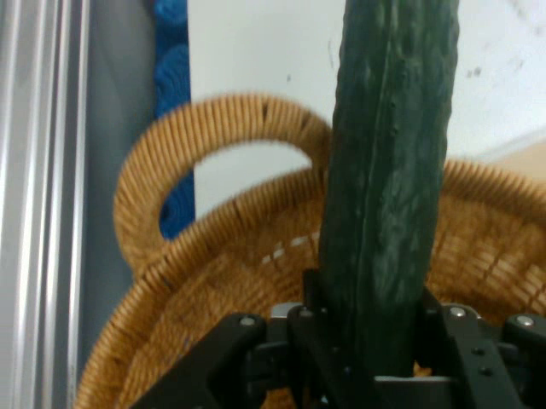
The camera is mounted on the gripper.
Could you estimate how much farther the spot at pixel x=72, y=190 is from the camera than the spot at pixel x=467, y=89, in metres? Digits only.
0.085
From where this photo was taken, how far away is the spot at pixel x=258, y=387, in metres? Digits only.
0.131
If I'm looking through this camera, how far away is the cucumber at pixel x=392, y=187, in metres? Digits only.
0.135
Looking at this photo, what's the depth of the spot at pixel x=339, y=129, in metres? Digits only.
0.142
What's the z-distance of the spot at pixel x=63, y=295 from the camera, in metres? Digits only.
0.391
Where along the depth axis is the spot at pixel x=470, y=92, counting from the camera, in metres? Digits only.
0.330
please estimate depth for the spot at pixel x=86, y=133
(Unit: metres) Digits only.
0.444
